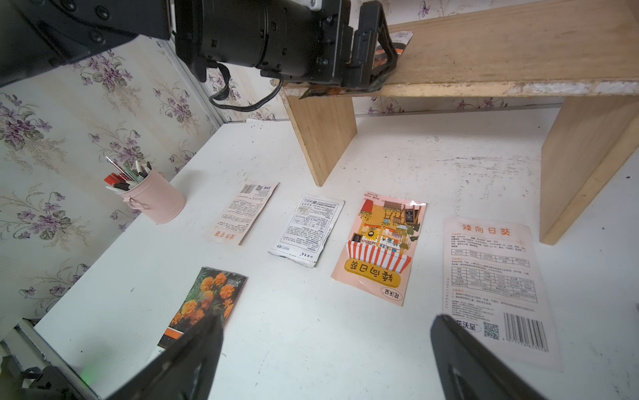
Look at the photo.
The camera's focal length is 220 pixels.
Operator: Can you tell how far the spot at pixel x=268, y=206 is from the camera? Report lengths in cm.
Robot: Roughly 51.3 cm.
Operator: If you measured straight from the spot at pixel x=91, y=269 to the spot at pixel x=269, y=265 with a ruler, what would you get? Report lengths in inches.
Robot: I'd say 19.3 in.
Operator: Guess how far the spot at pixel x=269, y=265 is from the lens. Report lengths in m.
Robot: 0.413 m or so.
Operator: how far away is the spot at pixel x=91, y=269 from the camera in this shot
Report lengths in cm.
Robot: 54.7 cm from the camera.
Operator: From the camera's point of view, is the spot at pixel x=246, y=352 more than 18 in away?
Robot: no
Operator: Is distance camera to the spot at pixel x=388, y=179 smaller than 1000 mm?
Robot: yes
